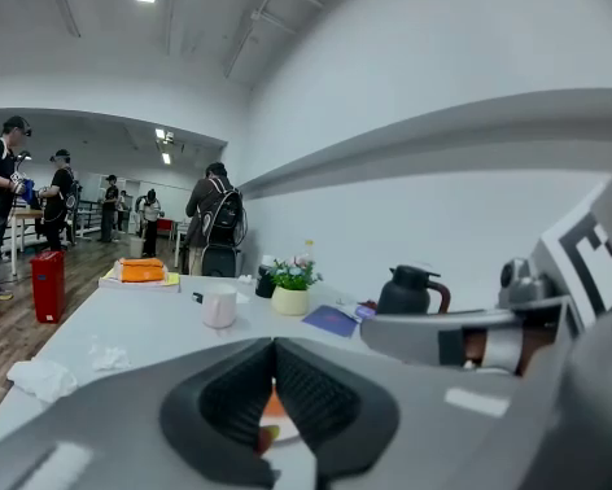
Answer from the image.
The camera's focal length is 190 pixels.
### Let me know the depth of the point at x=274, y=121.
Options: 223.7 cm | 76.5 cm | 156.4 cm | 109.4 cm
156.4 cm

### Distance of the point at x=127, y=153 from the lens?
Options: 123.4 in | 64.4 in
123.4 in

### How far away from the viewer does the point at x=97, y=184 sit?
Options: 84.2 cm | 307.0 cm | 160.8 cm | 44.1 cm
307.0 cm

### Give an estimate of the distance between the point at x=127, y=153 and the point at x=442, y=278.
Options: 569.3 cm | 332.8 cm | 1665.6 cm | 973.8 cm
569.3 cm

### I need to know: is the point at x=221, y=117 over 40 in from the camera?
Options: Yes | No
Yes

